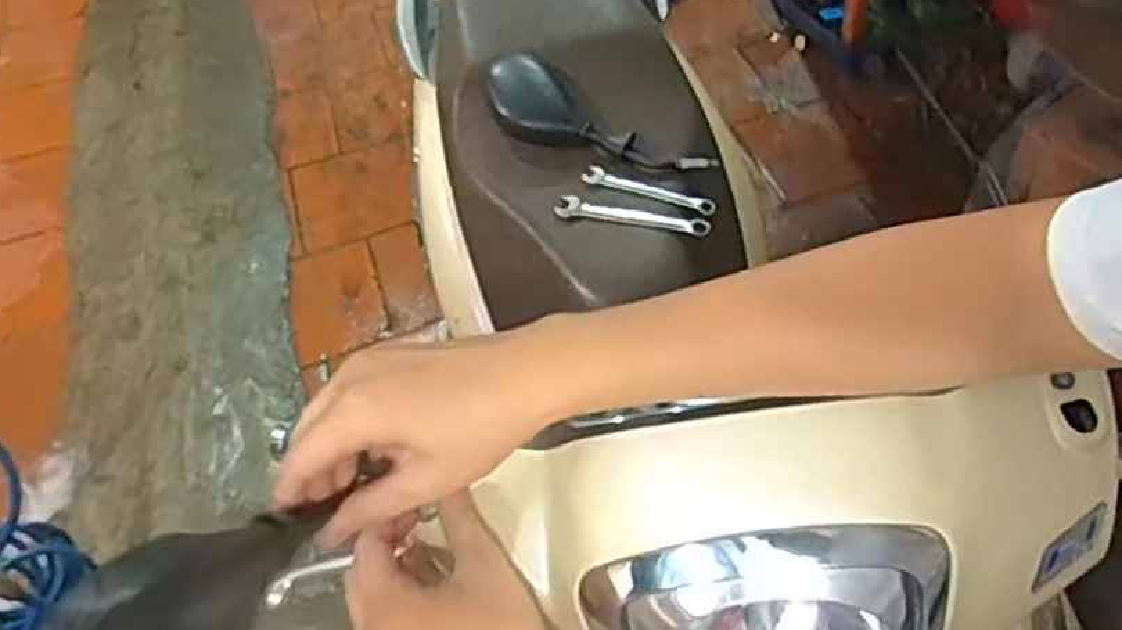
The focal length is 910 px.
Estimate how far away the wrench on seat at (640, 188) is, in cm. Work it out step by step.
Edges: (583, 171), (716, 207)
Real size: about 15.8 cm
Size in pixels = sqrt((716 - 583)^2 + (207 - 171)^2) = 138 px
Depth = focal length * real size / size in pixels = 910 * 15.8 / 138 = 104.2 cm
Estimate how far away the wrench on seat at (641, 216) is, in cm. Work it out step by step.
Edges: (554, 207), (711, 227)
Real size: about 17.8 cm
Size in pixels = sqrt((711 - 554)^2 + (227 - 207)^2) = 158 px
Depth = focal length * real size / size in pixels = 910 * 17.8 / 158 = 102.5 cm
